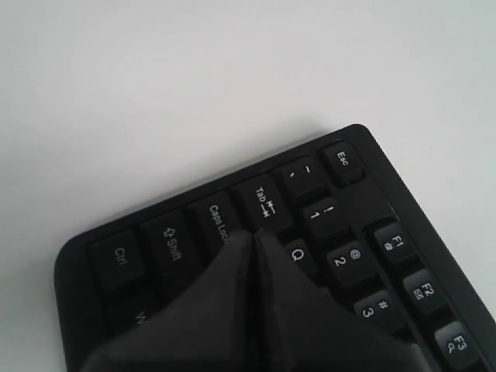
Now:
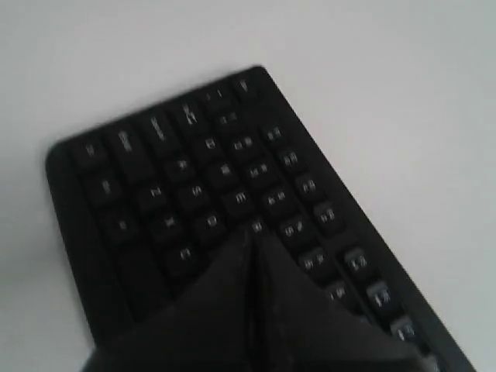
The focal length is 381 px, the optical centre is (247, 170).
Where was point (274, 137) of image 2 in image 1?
[394, 248]
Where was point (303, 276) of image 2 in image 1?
on the gripper
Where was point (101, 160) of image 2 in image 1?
[136, 271]
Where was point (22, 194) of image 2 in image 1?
[17, 308]
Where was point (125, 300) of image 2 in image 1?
out of view
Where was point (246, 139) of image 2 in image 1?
[352, 249]
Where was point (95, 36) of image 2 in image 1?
[134, 74]
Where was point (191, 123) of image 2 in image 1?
[266, 214]
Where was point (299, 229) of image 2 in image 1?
out of view
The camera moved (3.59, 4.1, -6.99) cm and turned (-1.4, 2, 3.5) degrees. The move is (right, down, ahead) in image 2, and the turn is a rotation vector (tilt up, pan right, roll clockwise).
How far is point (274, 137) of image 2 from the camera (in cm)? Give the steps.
In image 1: (394, 248)
Lens distortion: small
Without the rotation = (394, 248) rotated by (1.4, -2, -3.5) degrees = (382, 229)
Shift in x = 382 - 274 = 108 px
Pixels from centre = 382 - 247 = 135 px
Depth = (focal length * move right - pixels from centre * move ahead) / shift = (381 * 3.59 - 135 * (-6.99)) / 108 = (1367.79 - (-943.65)) / 108 = 2311.44 / 108 = 21.4 cm
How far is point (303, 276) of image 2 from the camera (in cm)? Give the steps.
In image 1: it moves with the camera, so can't triangulate
Depth: about 8.7 cm
